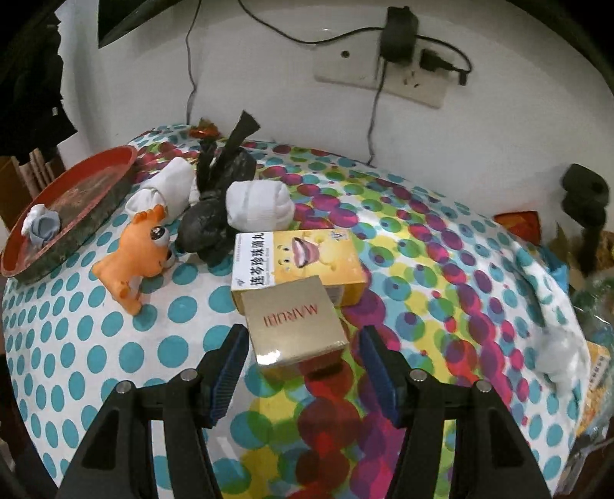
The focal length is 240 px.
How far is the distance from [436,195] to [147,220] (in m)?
0.330

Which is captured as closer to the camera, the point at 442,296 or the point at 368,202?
the point at 442,296

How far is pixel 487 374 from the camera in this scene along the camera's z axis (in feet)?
0.412

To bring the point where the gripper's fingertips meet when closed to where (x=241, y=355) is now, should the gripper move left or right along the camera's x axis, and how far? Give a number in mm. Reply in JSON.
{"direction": "left", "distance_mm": 29}

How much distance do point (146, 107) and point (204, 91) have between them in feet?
0.820

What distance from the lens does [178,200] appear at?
0.202 metres

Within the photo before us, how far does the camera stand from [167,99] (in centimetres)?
36.6

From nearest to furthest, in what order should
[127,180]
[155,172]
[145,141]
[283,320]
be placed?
1. [283,320]
2. [127,180]
3. [155,172]
4. [145,141]

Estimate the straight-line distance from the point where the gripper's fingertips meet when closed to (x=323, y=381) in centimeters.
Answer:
3.7

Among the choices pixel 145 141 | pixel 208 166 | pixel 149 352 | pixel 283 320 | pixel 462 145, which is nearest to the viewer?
pixel 283 320

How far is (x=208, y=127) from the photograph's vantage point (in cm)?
37.4

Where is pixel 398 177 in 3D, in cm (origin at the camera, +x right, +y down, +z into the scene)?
(13.2, -12.1, 29.1)

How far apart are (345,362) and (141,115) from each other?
28.63 inches

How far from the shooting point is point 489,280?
0.184 metres

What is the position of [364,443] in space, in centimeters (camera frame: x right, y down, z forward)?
(3.6, 10.4, 10.5)

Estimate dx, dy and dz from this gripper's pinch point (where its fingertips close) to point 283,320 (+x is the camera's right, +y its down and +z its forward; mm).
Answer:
(-10, -10, -18)

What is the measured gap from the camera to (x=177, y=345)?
0.461 ft

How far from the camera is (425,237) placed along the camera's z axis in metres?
0.219

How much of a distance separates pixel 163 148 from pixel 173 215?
0.800 feet

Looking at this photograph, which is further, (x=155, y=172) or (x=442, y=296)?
(x=155, y=172)

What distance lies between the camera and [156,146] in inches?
13.05

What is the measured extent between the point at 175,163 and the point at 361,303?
0.715ft

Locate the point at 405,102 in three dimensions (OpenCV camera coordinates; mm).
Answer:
(128, -202, 221)

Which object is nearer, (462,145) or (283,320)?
(283,320)

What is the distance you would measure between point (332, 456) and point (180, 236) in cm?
18.1

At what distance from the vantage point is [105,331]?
0.137 metres

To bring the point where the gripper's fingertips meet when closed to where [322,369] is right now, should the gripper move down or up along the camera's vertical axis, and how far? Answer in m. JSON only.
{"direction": "down", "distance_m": 0.028}
